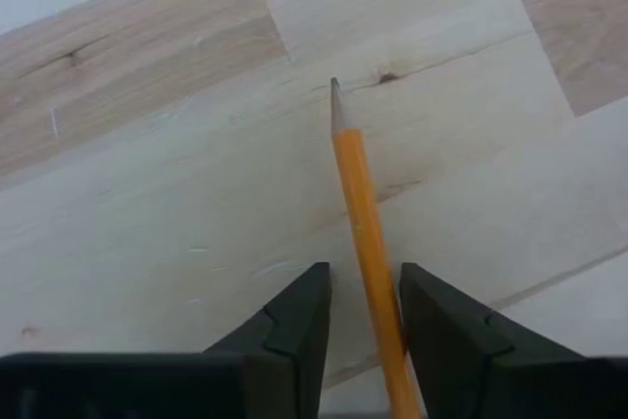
please estimate depth for the wooden pencil
Round it. Answer in a sentence. I'd say 4 inches.
